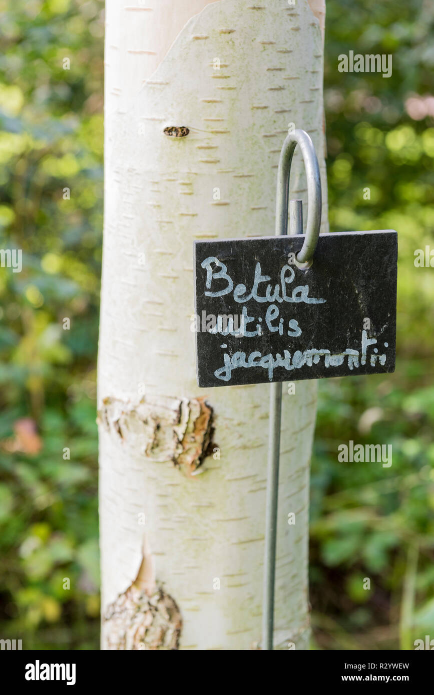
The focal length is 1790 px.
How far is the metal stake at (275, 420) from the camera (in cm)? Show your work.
Edge pixels: (288, 135), (272, 649)
True size ≈ 25.2 cm
Size in the image = √((288 - 272)² + (649 - 135)²) = 514 px
Depth = focal length · true size / size in the image = 1790 · 25.2 / 514 = 87.8 cm
